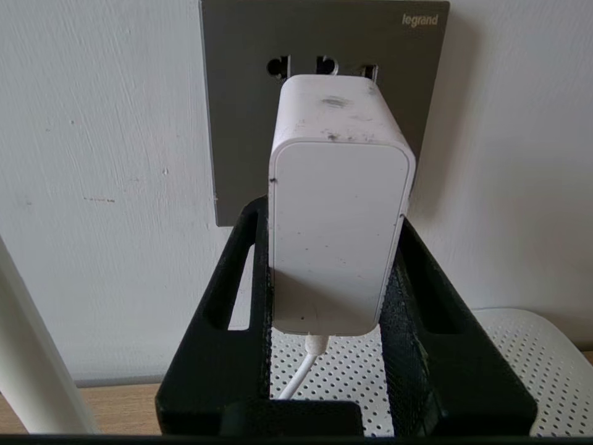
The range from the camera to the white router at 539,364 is 215 millimeters.
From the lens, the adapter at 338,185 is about 85 millimeters away.
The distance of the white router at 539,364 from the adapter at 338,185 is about 196 millimeters.
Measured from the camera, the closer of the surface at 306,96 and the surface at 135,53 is the surface at 306,96.
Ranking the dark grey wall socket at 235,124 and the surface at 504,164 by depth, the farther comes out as the surface at 504,164.
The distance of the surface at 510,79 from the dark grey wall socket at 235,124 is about 117 millimeters.
